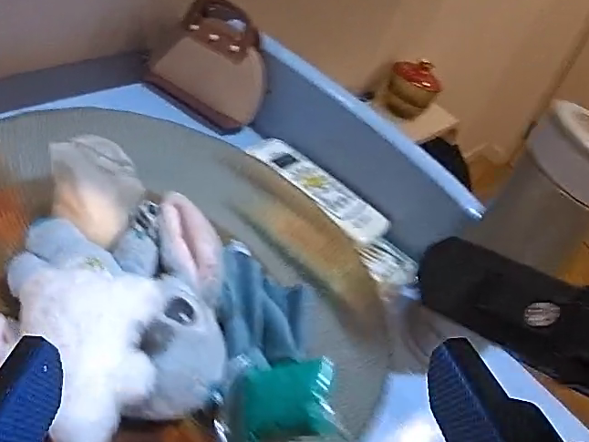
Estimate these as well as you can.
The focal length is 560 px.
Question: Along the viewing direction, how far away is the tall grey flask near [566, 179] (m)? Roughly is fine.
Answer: It's 0.27 metres away.

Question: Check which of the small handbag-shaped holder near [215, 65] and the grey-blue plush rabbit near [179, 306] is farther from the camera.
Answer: The small handbag-shaped holder.

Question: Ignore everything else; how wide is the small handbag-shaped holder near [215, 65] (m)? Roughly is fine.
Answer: I'd put it at 0.11 metres.

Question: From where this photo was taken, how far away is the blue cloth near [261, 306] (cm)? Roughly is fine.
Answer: Somewhere near 32 centimetres.

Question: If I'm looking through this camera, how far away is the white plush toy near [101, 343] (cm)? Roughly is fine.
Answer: Around 23 centimetres.

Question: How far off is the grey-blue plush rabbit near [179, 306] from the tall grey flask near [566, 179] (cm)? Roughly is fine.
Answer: I'd say 22 centimetres.

